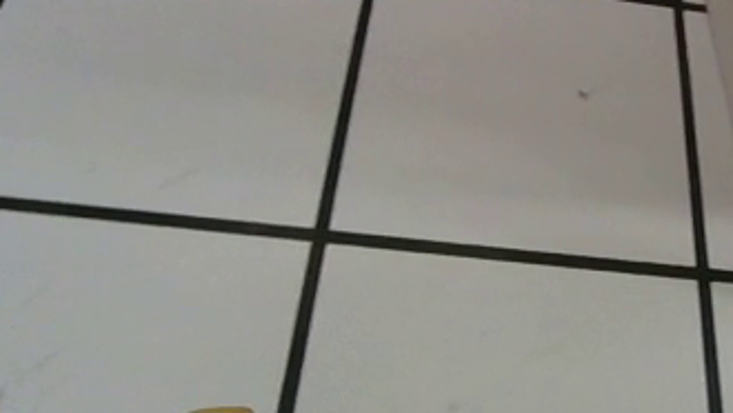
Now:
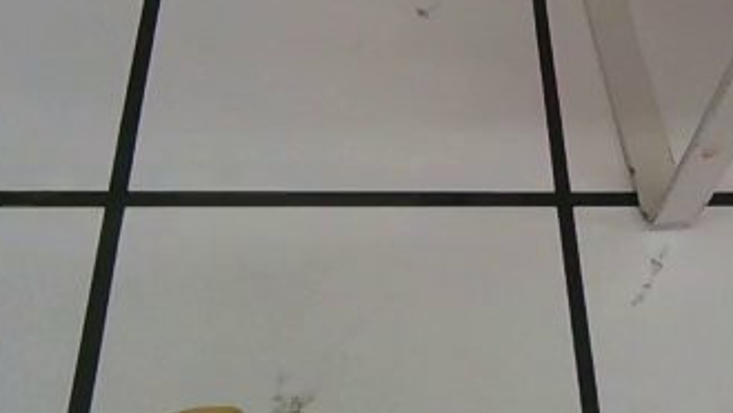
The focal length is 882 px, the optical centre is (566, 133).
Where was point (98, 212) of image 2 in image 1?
[306, 245]
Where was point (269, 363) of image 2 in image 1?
[443, 393]
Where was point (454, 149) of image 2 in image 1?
[607, 220]
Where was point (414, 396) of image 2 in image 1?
out of view
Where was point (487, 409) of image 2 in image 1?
out of view
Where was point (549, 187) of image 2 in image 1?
[691, 262]
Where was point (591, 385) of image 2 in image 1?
out of view
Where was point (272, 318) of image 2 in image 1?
[446, 354]
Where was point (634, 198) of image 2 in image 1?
out of view
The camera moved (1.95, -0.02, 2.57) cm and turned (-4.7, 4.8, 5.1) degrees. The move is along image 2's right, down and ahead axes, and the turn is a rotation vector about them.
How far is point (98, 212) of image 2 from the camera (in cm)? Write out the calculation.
Same point in image 1: (306, 245)
Lens distortion: small
Corrected for the turn = (306, 245) rotated by (4.7, -4.8, -5.1) degrees = (234, 201)
Parallax in x = 234 - 98 = 136 px
Pixels from centre = 234 - 566 = -332 px
Depth = (focal length * move right - pixels from centre * move ahead) / parallax = (882 * 1.95 - (-332) * 2.57) / 136 = (1719.9 - (-853.24)) / 136 = 2573.14 / 136 = 18.9 cm
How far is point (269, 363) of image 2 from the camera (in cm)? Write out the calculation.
Same point in image 1: (443, 393)
Lens distortion: small
Corrected for the turn = (443, 393) rotated by (4.7, -4.8, -5.1) degrees = (391, 332)
Parallax in x = 391 - 269 = 122 px
Pixels from centre = 391 - 566 = -175 px
Depth = (focal length * move right - pixels from centre * move ahead) / parallax = (882 * 1.95 - (-175) * 2.57) / 122 = (1719.9 - (-449.75)) / 122 = 2169.65 / 122 = 17.8 cm
